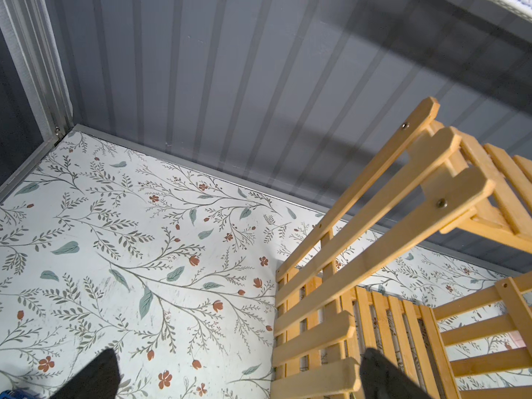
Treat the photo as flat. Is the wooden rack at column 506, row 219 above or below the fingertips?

above

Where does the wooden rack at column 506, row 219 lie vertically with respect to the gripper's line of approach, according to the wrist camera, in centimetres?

up by 1.9 centimetres

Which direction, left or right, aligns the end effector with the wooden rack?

right

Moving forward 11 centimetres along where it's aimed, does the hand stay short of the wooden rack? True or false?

false

